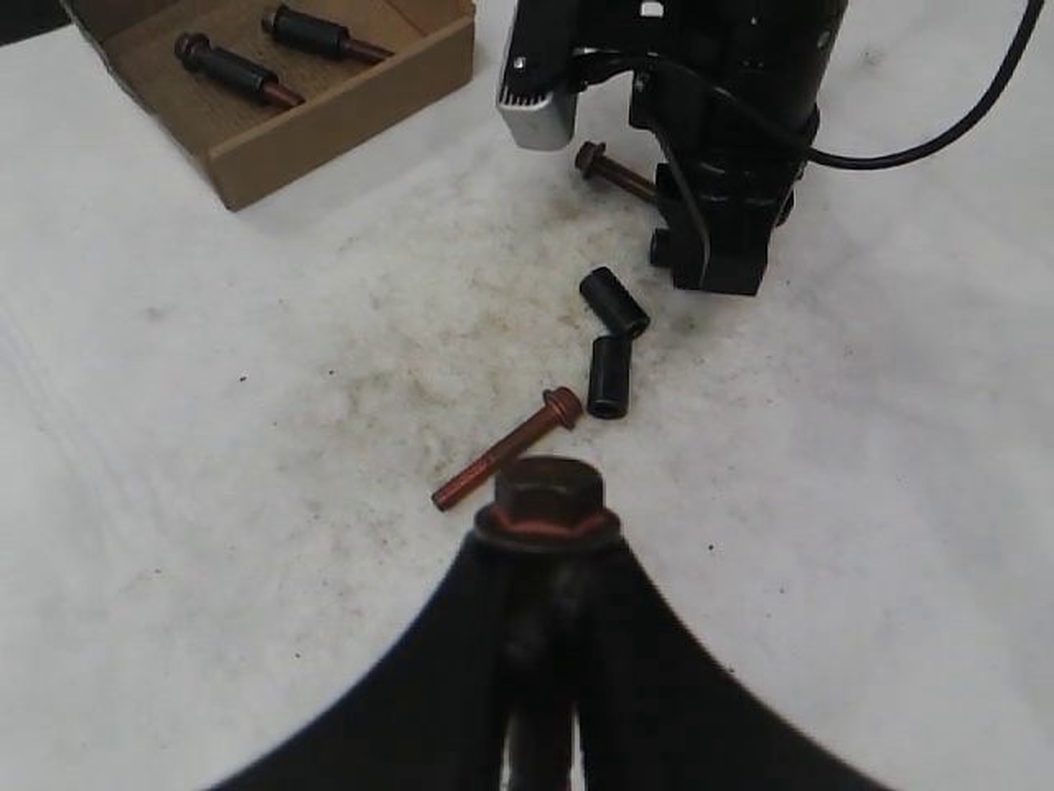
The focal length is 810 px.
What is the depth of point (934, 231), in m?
0.420
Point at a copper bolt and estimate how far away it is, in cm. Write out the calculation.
Pixel: (562, 411)
Edge pixels: (449, 510), (575, 394)
Size in pixels = sqrt((575 - 449)**2 + (510 - 394)**2) = 171 px
Physical size ~ 7.2 cm
Distance = focal length * physical size / size in pixels = 810 * 7.2 / 171 = 34.1 cm
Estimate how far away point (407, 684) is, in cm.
7.6
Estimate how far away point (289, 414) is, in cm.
35.2
